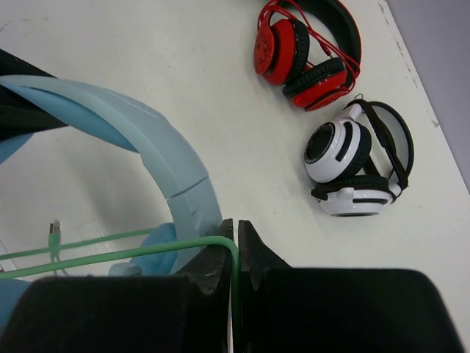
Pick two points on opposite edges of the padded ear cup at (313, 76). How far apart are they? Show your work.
Actual size ≈ 8.8 cm
Edge pixels: (283, 93), (342, 61)
Apparent size = √((342 − 283)² + (93 − 61)²) = 67 px
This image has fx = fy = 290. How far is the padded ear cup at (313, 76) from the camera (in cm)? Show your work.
Depth = focal length × actual size / apparent size = 290 × 8.8 / 67 = 38.1 cm
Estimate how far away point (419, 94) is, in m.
0.521
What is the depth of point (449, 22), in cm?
44.6
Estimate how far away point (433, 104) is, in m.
0.525
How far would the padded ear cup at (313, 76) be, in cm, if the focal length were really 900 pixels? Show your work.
Depth = focal length × actual size / apparent size = 900 × 8.8 / 67 = 118.2 cm
